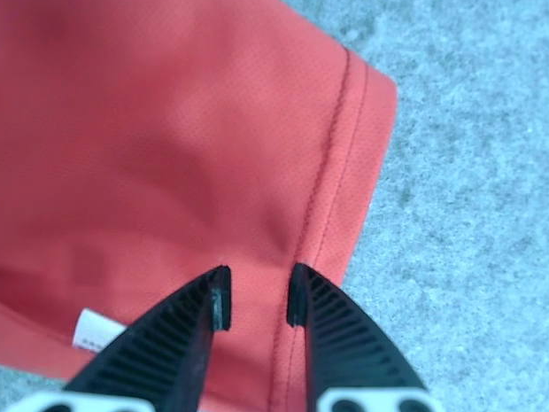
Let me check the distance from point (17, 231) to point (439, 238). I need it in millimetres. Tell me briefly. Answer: I'd say 156 mm.
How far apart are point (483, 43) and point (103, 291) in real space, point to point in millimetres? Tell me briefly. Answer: Close to 164 mm.
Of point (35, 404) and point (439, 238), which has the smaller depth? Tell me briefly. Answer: The nearer one is point (35, 404).
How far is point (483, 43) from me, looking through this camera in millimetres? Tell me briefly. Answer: The camera is 143 mm from point (483, 43).
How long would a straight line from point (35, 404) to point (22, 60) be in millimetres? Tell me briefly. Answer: Around 114 mm.
